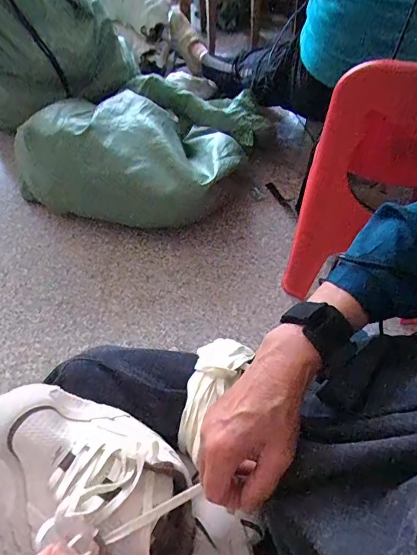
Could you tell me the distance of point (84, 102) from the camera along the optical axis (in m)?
1.140

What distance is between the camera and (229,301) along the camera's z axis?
3.395ft

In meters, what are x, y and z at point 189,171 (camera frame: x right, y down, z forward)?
(-0.051, -0.279, 1.059)

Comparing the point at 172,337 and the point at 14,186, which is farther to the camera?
the point at 14,186

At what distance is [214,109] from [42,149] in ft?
1.658

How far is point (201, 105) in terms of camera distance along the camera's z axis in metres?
1.215

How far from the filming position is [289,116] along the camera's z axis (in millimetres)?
1227

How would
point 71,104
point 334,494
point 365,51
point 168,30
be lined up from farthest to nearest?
point 168,30 > point 71,104 > point 365,51 > point 334,494

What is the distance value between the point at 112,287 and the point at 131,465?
75.5 cm

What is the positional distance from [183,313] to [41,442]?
0.656m

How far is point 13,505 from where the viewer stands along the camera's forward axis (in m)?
0.371

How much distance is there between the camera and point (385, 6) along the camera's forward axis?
645 mm

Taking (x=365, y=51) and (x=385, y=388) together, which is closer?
(x=385, y=388)

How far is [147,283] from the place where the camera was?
1.087 meters

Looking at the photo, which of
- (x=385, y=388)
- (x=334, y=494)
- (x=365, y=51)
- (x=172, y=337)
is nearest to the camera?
(x=334, y=494)

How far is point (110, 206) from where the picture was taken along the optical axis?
115.5 cm

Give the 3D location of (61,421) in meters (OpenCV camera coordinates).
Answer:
(-0.143, 0.140, 0.392)

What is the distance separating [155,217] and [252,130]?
15.90 inches

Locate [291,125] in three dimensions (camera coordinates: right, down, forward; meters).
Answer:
(0.253, -0.466, 1.233)

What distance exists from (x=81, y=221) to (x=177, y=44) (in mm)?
965

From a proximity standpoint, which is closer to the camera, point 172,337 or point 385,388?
point 385,388

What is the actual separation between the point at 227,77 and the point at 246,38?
1.452ft

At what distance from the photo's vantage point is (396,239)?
337 millimetres
